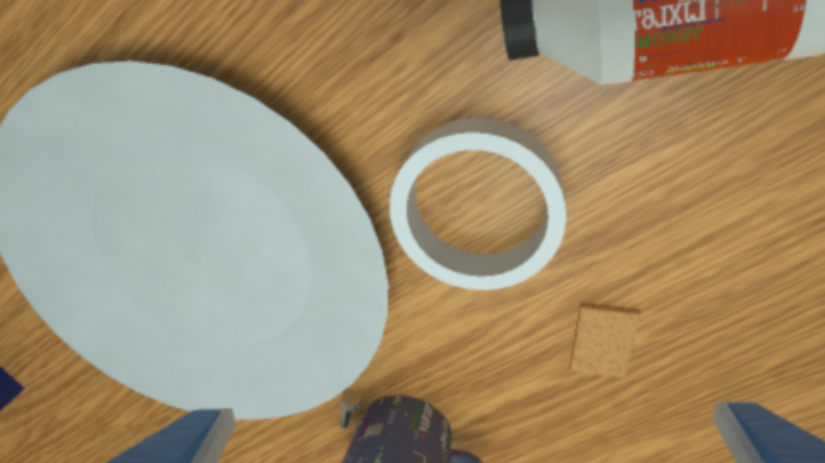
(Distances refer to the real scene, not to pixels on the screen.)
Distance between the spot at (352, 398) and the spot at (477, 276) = 6 inches
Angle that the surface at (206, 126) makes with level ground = 19 degrees
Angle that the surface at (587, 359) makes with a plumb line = 90 degrees
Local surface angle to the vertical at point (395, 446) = 2 degrees
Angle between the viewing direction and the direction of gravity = 32 degrees
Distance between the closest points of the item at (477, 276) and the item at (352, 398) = 5 inches
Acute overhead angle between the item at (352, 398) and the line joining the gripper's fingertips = 73 degrees
